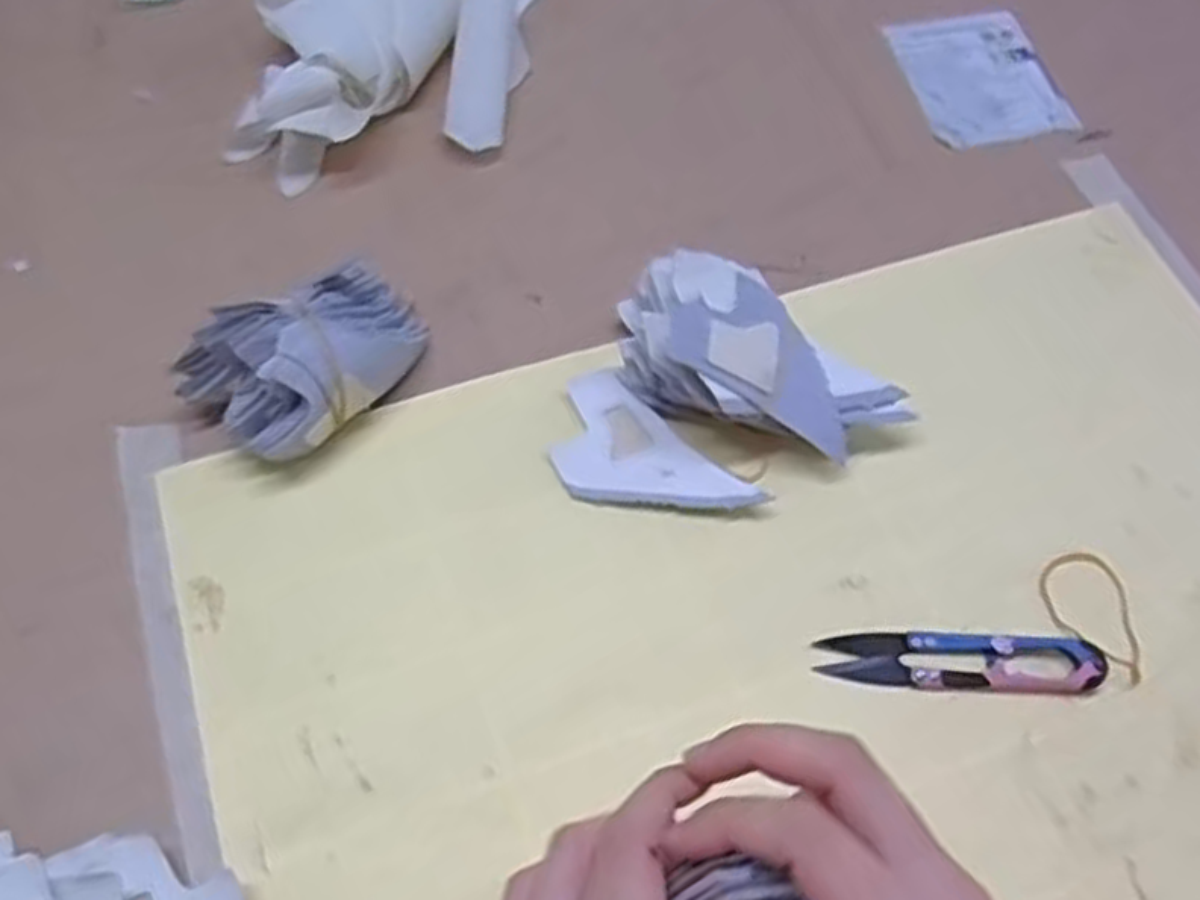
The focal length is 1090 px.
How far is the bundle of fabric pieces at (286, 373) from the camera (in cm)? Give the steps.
Edge pixels: (203, 410), (378, 275)
Actual size ≈ 8.7 cm
Size in pixels = √((378 − 203)² + (410 − 275)²) = 221 px
Depth = focal length × actual size / size in pixels = 1090 × 8.7 / 221 = 42.9 cm
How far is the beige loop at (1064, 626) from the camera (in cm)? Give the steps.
Edge pixels: (1038, 577), (1142, 658)
Actual size ≈ 4.9 cm
Size in pixels = √((1142 − 1038)² + (658 − 577)²) = 132 px
Depth = focal length × actual size / size in pixels = 1090 × 4.9 / 132 = 40.5 cm
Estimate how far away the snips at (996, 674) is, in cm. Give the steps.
Edge pixels: (813, 648), (1107, 657)
Actual size ≈ 10.6 cm
Size in pixels = √((1107 − 813)² + (657 − 648)²) = 294 px
Depth = focal length × actual size / size in pixels = 1090 × 10.6 / 294 = 39.3 cm
